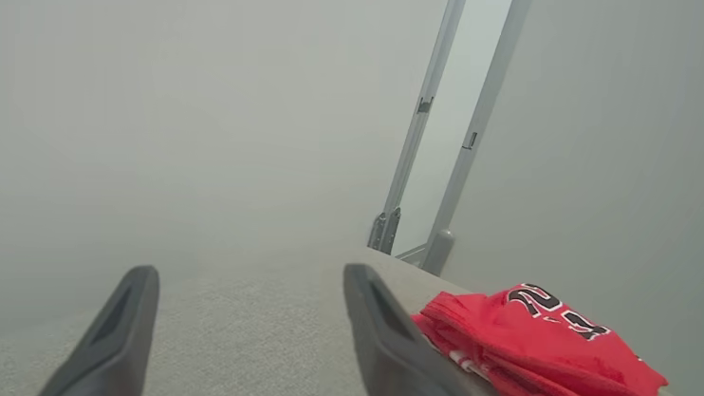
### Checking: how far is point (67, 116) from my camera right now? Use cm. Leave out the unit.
51.1

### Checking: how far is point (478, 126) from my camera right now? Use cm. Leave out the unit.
105.0

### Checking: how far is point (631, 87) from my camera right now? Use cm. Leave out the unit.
88.2

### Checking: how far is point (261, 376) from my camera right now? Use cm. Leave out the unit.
30.6

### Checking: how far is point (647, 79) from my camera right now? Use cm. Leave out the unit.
86.8

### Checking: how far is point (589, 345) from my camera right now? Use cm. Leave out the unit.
38.6

